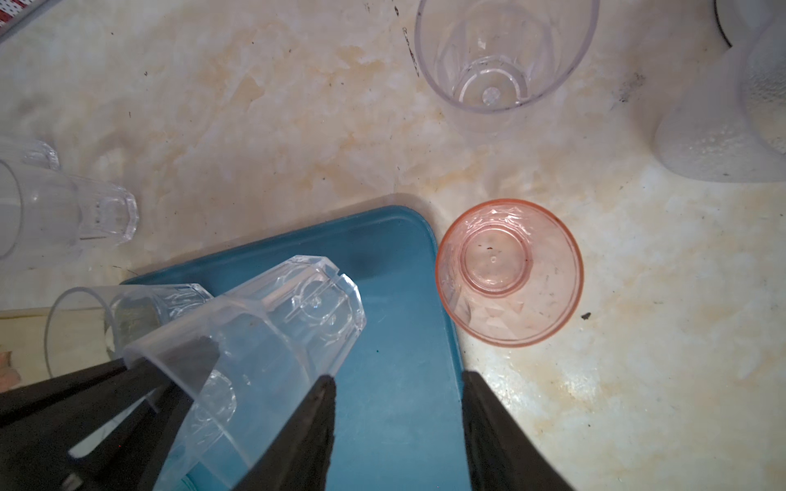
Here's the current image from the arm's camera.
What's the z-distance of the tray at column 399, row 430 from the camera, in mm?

239 mm

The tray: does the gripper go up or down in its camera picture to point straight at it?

Down

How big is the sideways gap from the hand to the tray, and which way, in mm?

Right: 3 mm

